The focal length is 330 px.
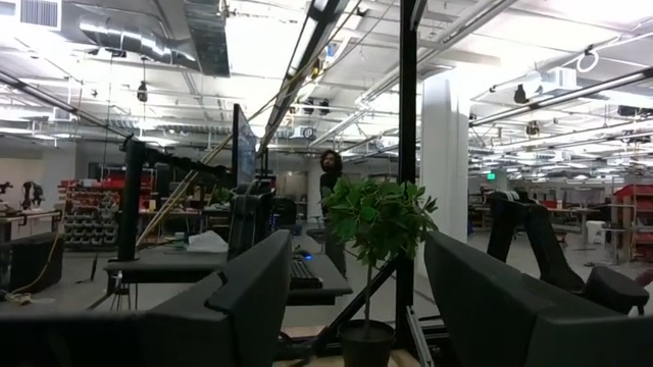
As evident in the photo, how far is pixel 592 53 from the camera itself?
329.8cm

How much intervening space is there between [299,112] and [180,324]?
5.04 meters

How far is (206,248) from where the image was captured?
3.910 ft

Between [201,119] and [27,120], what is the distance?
2.05 metres

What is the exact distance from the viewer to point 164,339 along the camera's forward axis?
3.9 cm

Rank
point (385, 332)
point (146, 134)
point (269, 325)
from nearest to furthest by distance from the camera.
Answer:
point (269, 325) < point (385, 332) < point (146, 134)

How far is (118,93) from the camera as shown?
4.53 metres

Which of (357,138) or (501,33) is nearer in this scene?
(501,33)

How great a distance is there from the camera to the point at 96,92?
14.343 ft

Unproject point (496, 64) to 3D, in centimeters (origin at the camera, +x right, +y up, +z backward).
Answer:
(185.2, 135.4, -364.0)

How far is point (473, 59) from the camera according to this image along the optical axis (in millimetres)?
3535

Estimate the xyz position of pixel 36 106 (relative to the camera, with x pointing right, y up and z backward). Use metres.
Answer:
(-3.707, 1.015, -4.136)

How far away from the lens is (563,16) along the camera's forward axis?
2849 millimetres

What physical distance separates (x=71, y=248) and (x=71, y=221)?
301 mm

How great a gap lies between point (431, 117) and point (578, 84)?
5.729 ft

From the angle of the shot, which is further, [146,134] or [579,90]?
[146,134]

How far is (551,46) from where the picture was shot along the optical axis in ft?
11.03

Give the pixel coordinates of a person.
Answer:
(329, 184)
